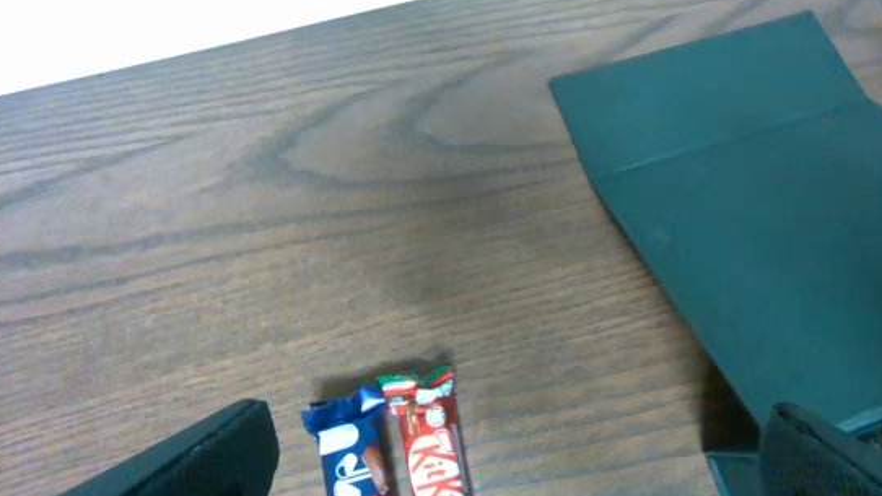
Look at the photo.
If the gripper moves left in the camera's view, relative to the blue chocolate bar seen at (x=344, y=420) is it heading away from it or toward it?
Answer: toward it
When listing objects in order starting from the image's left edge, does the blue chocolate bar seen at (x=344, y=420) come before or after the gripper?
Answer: before
